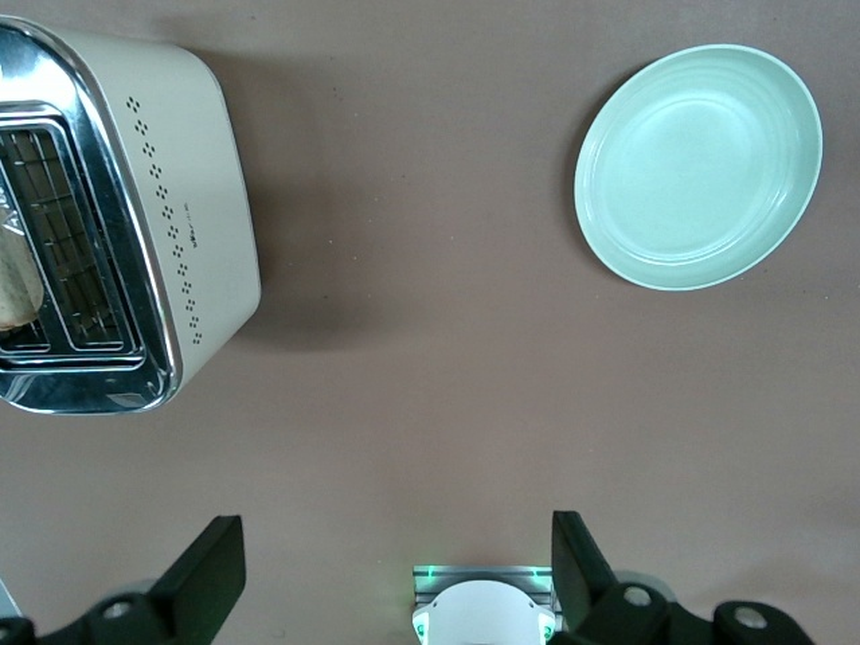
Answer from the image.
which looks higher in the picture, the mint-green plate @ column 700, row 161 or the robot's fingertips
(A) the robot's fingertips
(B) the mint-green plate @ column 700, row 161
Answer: B
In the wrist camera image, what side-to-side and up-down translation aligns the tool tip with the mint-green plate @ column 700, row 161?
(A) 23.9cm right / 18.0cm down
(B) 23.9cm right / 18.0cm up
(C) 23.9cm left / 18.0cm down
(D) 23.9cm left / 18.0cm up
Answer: B
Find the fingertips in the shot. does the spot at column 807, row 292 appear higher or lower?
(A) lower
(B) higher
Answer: B
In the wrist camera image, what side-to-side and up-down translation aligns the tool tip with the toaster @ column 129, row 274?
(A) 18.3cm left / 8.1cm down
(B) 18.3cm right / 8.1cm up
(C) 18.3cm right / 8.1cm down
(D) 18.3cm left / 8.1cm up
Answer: D
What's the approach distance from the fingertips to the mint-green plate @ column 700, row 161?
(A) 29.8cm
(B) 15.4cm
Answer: A
